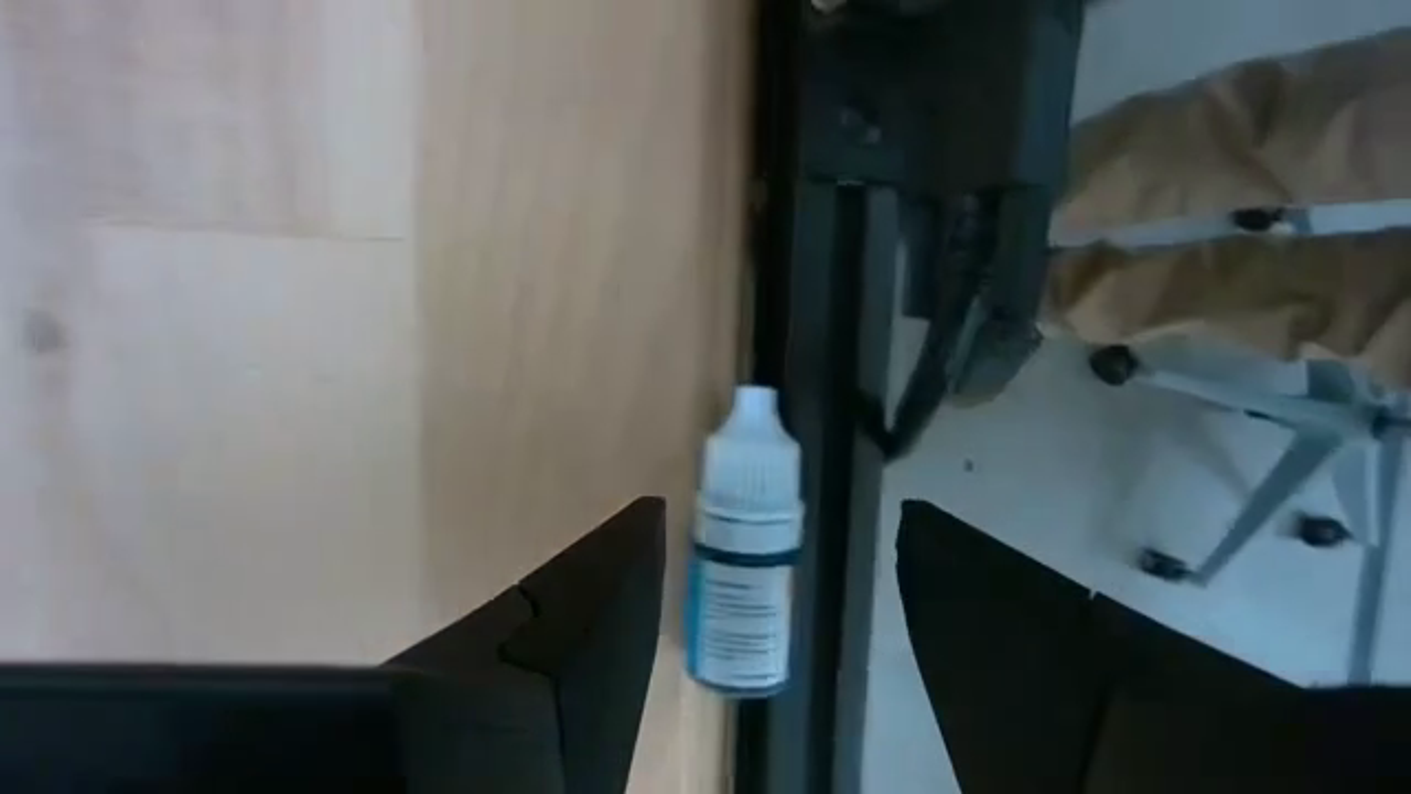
- the small bottle estimated length: 2 inches.
- distance camera to the small bottle: 4 inches.
